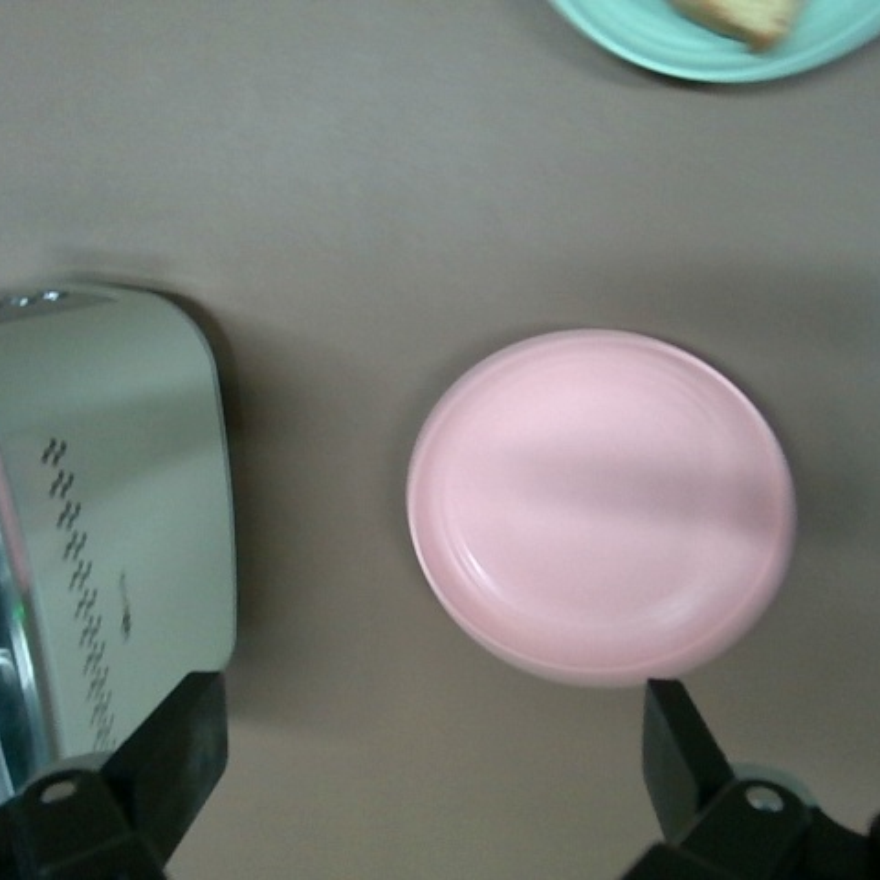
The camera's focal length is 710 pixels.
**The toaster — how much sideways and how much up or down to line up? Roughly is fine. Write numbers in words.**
Fifteen centimetres left and two centimetres up

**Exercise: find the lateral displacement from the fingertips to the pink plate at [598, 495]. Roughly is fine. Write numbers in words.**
Eight centimetres right

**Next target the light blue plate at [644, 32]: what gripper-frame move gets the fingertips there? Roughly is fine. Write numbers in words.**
Eight centimetres right, twenty-three centimetres up and seventeen centimetres forward

